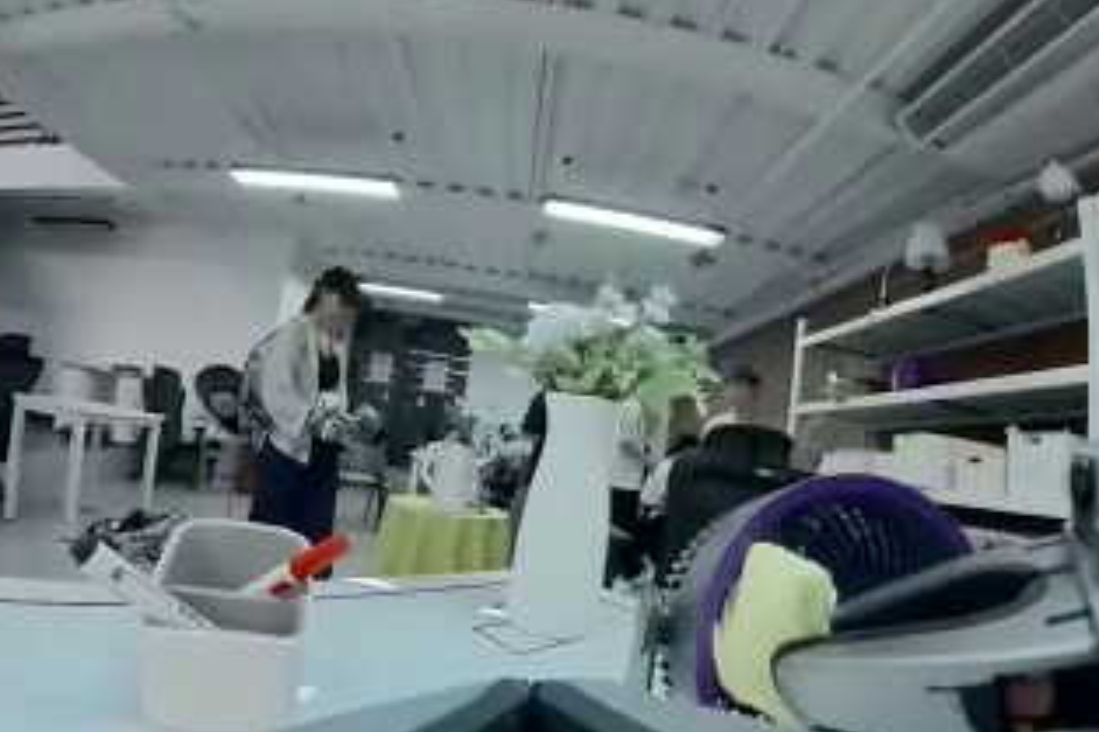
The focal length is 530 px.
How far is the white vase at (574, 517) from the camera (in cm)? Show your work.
Actual span ≈ 8.3 cm
Edge pixels: (525, 512), (608, 522)
Span in pixels = √((608 - 525)² + (522 - 512)²) = 84 px
Depth = focal length · actual span / span in pixels = 530 · 8.3 / 84 = 52.4 cm
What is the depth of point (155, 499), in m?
3.635
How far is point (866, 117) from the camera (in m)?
2.060
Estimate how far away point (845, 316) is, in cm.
366.7
